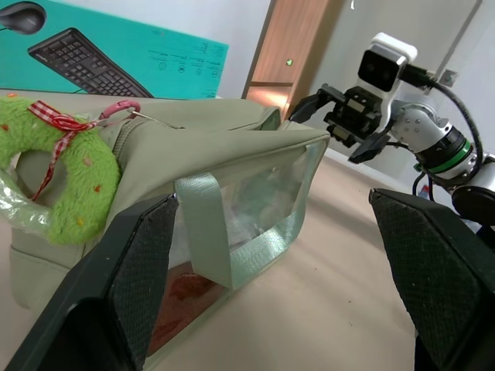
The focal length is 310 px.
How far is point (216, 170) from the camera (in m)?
0.17
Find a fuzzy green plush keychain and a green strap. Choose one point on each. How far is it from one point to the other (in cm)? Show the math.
Fuzzy green plush keychain: at (76, 218), depth ~ 14.1 cm
Green strap: at (205, 205), depth ~ 15.6 cm
Difference across the image ~ 5.9 cm
Depth difference = 15.6 - 14.1 = 1.5 cm
Distance = sqrt(difference across the image**2 + depth difference**2) = sqrt(5.9**2 + 1.5**2) = 6.1 cm
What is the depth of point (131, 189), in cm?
14.4
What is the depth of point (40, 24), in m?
0.54
